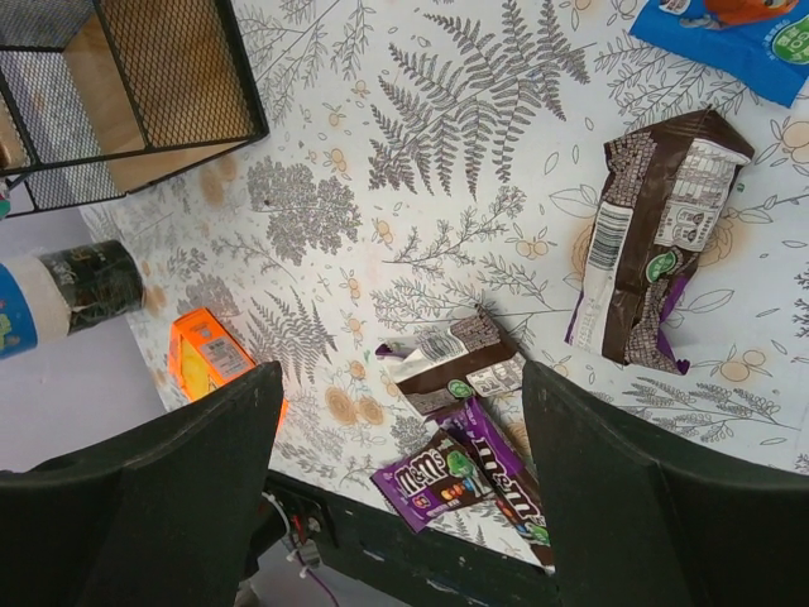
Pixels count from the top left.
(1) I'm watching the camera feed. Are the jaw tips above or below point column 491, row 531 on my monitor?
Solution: Above.
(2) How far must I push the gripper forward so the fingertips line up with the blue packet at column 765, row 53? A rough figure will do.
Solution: 0.10 m.
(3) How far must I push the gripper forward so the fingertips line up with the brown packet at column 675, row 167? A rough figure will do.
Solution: 0.09 m.
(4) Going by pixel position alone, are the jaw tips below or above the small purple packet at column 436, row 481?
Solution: Above.
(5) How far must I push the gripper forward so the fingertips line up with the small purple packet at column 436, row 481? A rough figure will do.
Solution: 0.06 m.
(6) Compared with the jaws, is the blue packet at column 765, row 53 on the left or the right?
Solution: Right.
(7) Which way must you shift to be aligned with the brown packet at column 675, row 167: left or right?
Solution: Right.
